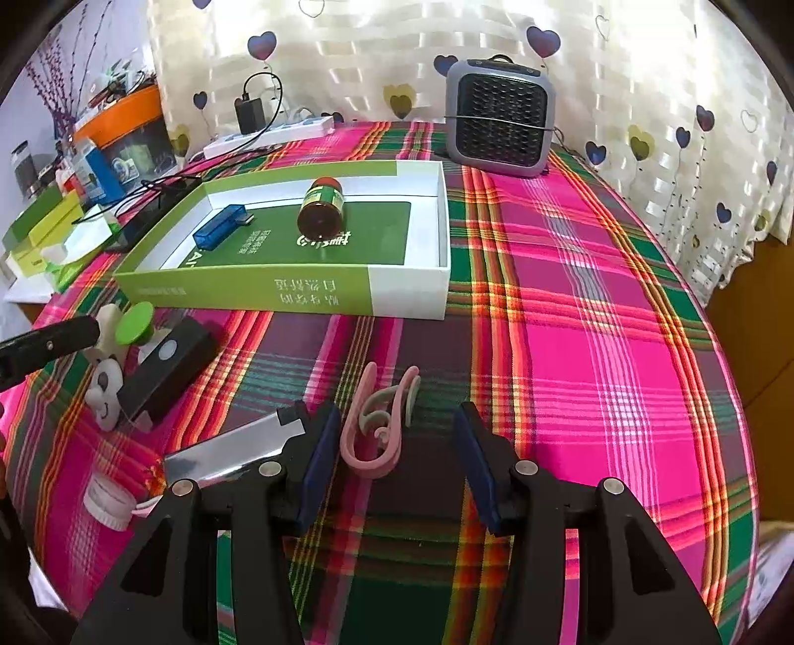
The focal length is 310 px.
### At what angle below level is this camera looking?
49°

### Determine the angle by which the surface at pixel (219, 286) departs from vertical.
2°

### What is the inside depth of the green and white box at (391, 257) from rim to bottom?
0.033 meters

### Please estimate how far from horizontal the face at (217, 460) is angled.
1°

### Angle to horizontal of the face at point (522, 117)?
80°

